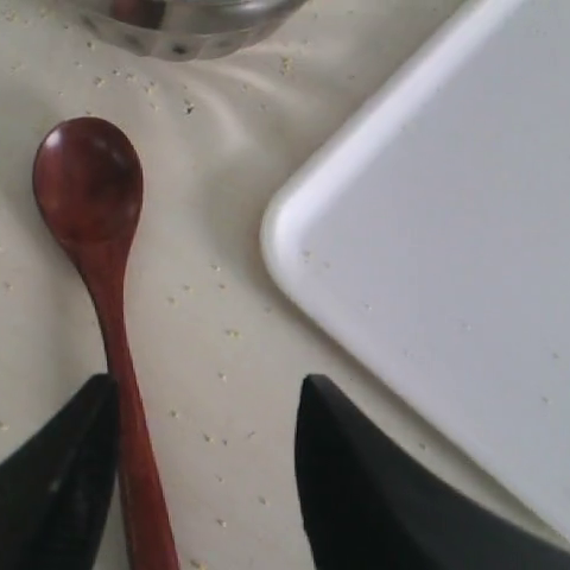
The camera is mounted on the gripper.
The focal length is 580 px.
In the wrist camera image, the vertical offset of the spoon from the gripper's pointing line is 2.6 cm up.
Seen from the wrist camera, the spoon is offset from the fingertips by 4.8 cm to the left.
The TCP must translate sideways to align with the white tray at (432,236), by 9.5 cm to the right.
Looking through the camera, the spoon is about 22.7 cm away.
